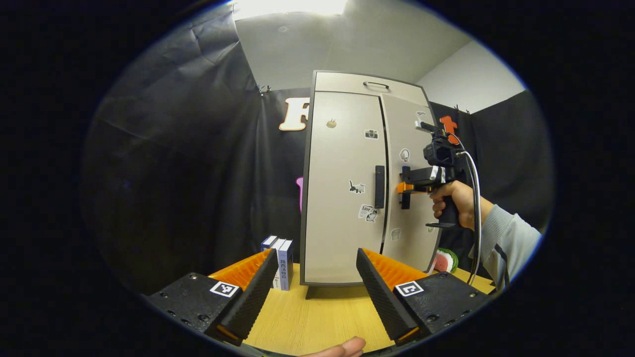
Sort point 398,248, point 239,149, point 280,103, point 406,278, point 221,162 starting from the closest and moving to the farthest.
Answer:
point 406,278
point 398,248
point 221,162
point 239,149
point 280,103

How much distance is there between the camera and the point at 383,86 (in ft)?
1.718

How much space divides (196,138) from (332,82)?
1.879 ft

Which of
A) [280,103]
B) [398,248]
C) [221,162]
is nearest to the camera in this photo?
[398,248]

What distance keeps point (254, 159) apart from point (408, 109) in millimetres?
881

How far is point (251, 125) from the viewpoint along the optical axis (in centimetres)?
89.8

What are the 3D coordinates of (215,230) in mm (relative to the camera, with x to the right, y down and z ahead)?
(-462, 258, 580)

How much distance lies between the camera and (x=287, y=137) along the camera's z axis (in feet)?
3.160

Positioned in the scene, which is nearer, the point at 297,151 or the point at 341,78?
the point at 341,78

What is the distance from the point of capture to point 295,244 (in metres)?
0.920

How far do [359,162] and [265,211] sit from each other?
68.5 cm

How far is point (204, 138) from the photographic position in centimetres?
46.5

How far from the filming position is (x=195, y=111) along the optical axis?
0.371m

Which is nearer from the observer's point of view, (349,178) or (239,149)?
(349,178)

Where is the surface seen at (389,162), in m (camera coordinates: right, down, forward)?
(0.232, -0.065, 0.471)

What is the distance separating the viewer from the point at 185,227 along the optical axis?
39.4 cm

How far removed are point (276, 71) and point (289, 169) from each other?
162.6cm

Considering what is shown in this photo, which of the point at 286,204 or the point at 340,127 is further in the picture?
the point at 286,204

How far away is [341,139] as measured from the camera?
1.615 ft

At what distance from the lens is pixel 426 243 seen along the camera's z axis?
44.9 centimetres

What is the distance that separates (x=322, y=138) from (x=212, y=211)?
568mm

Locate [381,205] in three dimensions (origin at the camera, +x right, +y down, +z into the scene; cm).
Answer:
(19.1, 8.4, 43.8)

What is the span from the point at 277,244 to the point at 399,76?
2.605 m
